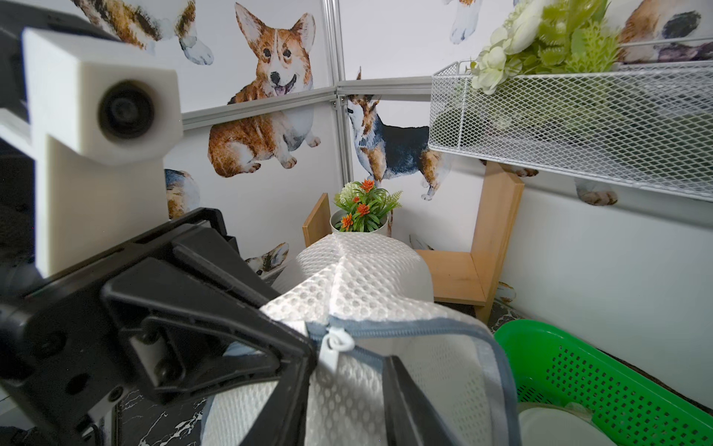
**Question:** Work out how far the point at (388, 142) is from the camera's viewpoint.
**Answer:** ~687 mm

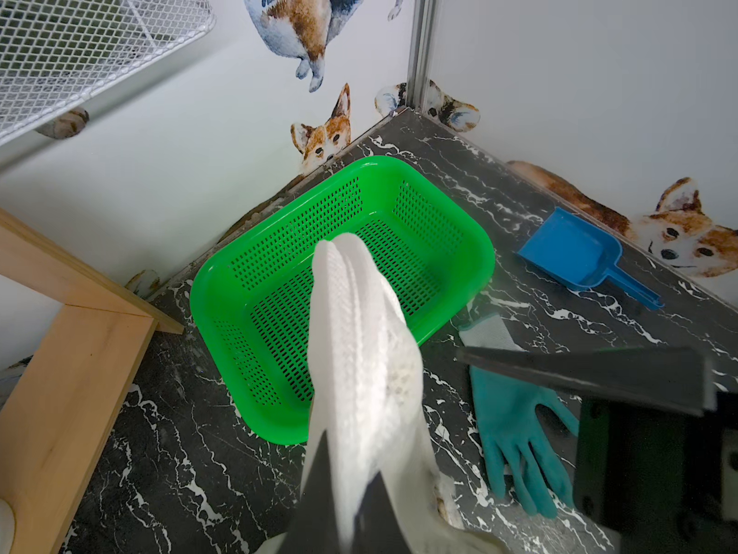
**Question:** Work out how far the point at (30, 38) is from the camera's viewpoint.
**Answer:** ~181 mm

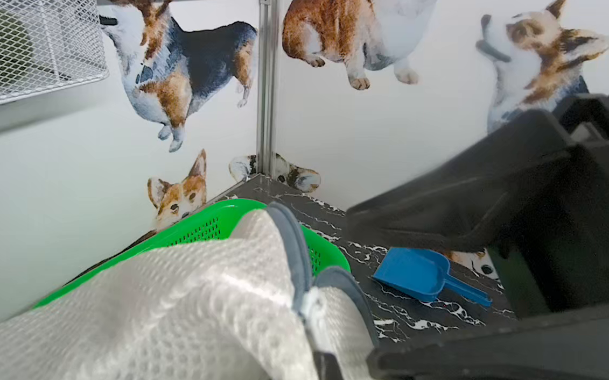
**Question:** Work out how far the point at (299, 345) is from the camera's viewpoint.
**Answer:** ~88 mm

